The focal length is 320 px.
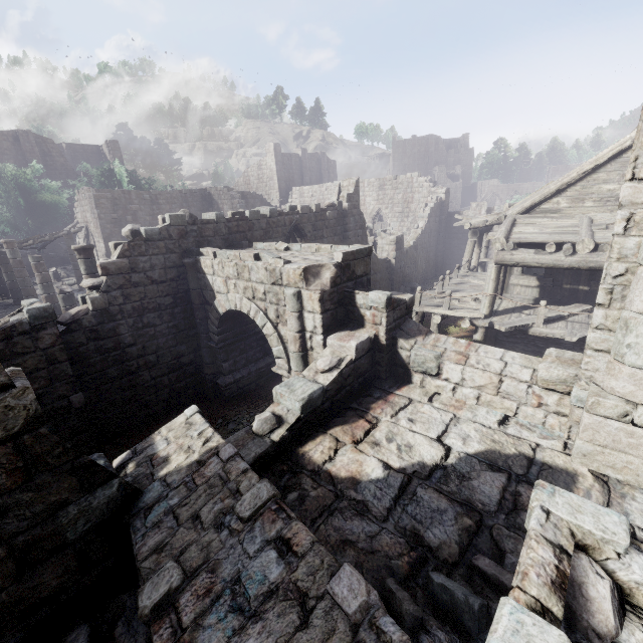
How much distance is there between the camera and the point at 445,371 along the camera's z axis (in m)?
6.75

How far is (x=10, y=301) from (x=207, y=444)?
82.2 ft

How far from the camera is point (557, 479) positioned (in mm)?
4711

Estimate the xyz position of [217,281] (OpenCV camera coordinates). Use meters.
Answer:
(-3.05, -1.16, 9.44)

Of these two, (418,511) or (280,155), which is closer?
(418,511)

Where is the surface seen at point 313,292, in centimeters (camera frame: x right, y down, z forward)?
(-16, -62, 700)

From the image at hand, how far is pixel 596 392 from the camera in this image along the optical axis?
4.60 m

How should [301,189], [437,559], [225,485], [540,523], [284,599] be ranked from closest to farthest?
[540,523], [284,599], [225,485], [437,559], [301,189]

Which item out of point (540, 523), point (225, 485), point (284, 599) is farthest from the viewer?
point (225, 485)

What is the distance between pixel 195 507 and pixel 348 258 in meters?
5.59

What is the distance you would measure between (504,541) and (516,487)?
95 centimetres

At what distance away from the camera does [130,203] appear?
1038 inches

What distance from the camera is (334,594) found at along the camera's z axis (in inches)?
85.4

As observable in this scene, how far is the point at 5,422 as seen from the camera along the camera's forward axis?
9.19 feet

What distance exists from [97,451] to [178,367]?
10.1ft

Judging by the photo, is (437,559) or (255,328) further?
(255,328)

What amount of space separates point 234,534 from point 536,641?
92.9 inches

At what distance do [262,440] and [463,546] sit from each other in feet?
10.6

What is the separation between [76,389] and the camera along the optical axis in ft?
26.4

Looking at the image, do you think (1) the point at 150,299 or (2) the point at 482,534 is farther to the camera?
(1) the point at 150,299

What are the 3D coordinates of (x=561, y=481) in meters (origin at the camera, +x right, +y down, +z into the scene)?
(3.48, 2.33, 4.68)

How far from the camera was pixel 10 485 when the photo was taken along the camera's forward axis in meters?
2.93

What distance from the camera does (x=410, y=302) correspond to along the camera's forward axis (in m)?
7.71
